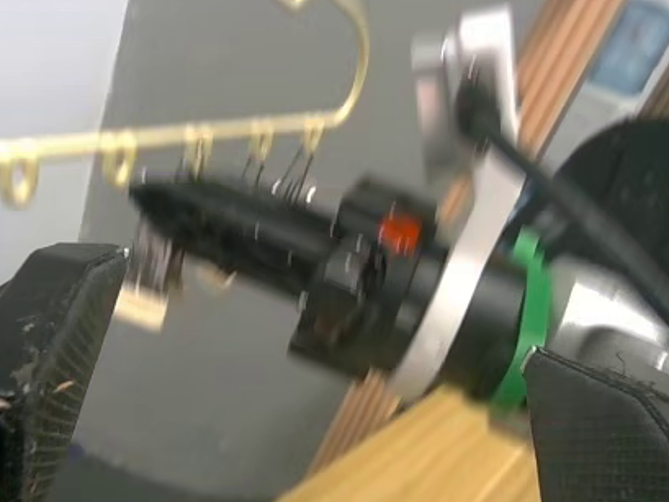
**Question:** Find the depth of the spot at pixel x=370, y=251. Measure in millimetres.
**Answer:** 190 millimetres.

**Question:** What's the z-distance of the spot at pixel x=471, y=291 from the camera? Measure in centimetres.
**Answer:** 19.2 centimetres.

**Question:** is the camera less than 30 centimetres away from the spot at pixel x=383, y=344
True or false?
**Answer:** True.

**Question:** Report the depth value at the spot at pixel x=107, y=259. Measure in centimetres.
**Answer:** 8.8 centimetres.

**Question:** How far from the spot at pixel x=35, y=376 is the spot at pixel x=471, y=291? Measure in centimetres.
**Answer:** 14.8 centimetres.

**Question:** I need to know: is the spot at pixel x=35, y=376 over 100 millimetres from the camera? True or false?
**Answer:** False.

